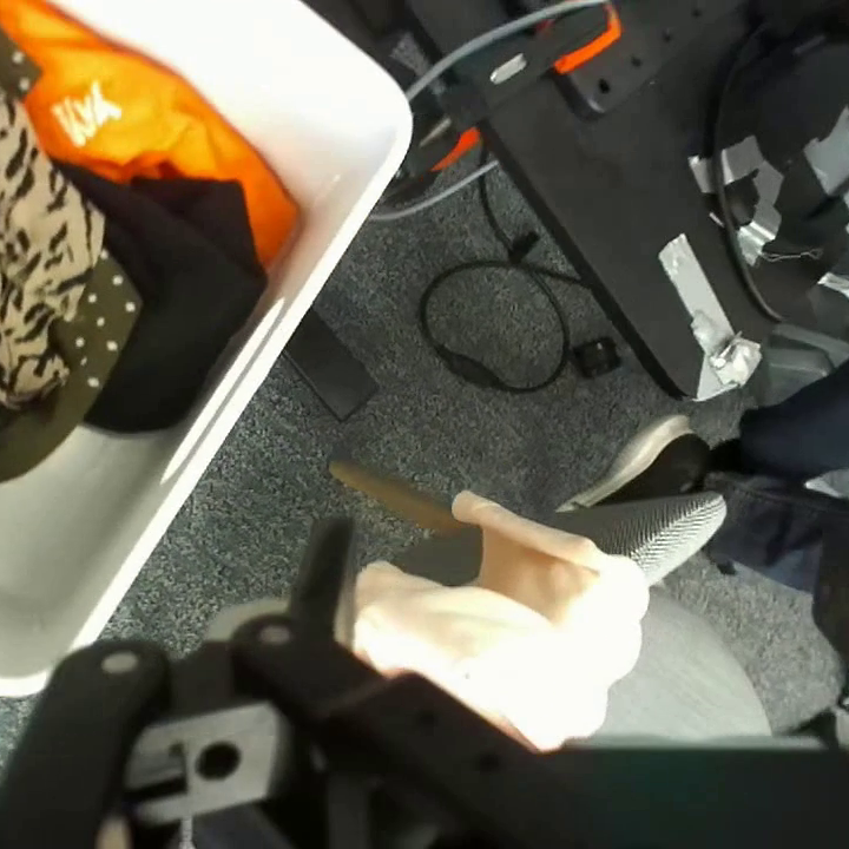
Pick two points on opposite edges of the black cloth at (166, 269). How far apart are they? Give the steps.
Actual span ≈ 12.2 cm
Endpoints: (157, 180), (183, 417)
Apparent span = √((183 − 157)² + (417 − 180)²) = 238 px
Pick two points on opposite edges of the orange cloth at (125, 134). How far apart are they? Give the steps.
Actual span ≈ 6.4 cm
Endpoints: (103, 176), (162, 68)
Apparent span = √((162 − 103)² + (176 − 68)²) = 123 px
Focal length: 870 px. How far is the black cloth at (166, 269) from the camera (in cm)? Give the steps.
Depth = focal length × actual span / apparent span = 870 × 12.2 / 238 = 44.6 cm
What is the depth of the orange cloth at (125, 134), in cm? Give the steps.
Depth = focal length × actual span / apparent span = 870 × 6.4 / 123 = 45.3 cm
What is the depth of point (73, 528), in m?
0.458
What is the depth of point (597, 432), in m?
1.384
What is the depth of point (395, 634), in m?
0.368
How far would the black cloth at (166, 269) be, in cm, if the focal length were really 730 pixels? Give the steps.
Depth = focal length × actual span / apparent span = 730 × 12.2 / 238 = 37.4 cm
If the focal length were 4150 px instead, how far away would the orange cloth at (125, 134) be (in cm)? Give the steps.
Depth = focal length × actual span / apparent span = 4150 × 6.4 / 123 = 215.9 cm
